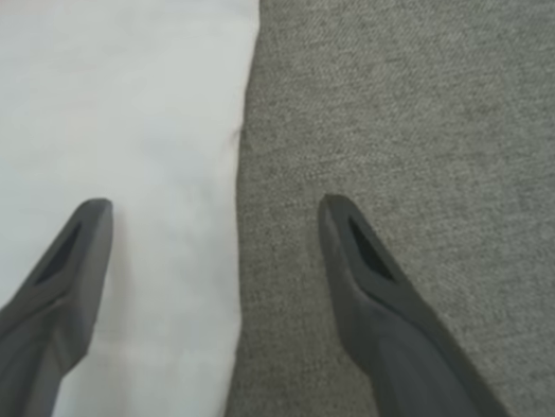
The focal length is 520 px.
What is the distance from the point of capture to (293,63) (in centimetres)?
11.7

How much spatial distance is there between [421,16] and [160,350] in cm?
9.4

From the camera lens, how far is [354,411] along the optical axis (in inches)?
4.07

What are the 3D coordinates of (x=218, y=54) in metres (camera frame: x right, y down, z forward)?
(-0.013, -0.034, 0.113)

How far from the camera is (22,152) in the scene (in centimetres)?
11.1

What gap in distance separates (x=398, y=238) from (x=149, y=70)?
2.56 inches

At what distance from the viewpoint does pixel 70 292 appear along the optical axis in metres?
0.081

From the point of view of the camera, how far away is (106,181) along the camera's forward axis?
0.356 ft

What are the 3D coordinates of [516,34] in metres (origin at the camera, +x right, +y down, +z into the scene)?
(0.054, -0.039, 0.119)

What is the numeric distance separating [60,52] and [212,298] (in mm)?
67

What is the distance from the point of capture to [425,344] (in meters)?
0.075

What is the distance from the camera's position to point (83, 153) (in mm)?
110

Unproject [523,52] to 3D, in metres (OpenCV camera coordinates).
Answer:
(0.055, -0.035, 0.117)

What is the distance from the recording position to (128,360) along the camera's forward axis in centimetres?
10.2

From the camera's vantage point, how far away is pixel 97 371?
0.335ft

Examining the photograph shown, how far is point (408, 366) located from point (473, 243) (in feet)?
0.145

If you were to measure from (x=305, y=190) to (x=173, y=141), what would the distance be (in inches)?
1.18
